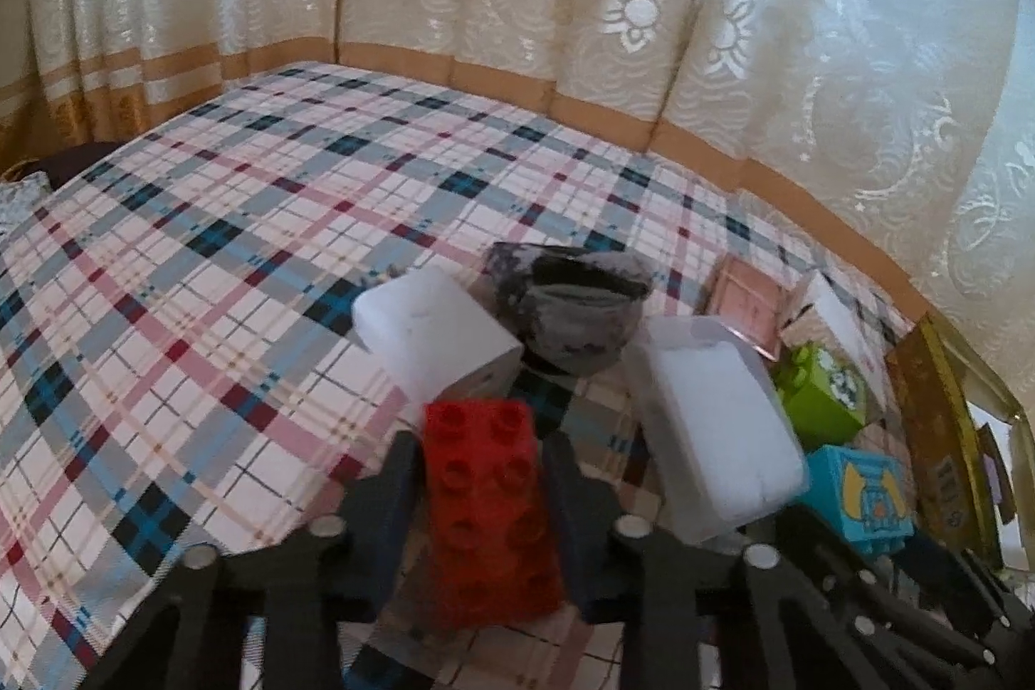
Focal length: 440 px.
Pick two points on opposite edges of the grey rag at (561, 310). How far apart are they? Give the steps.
Real size ≈ 5.5 cm
Endpoints: (492, 303), (640, 318)
Size in pixels = sqrt((640 - 492)^2 + (318 - 303)^2) = 149 px
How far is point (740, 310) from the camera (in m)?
0.18
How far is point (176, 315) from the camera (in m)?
0.14
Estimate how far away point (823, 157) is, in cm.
25.1
